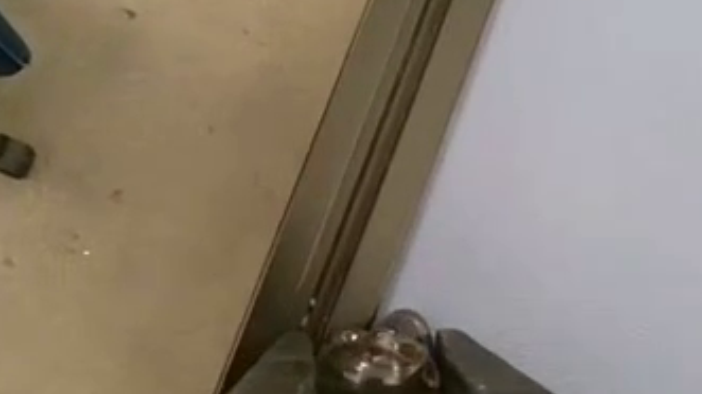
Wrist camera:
### how far between the small dark trinket at (376, 386) and the spot at pixel (563, 7)
Tell me briefly.
Best guess: 73 millimetres.

### Distance of the spot at pixel (582, 234) relative to the spot at pixel (416, 121)? Tell me briefly.
About 34 millimetres apart.

### How far is the small dark trinket at (376, 386) from me, looking through this camera? Tell me briefly.
Roughly 98 millimetres.

### camera to the spot at pixel (124, 26) longer than camera to the spot at pixel (416, 121)? (yes/no)
Yes.

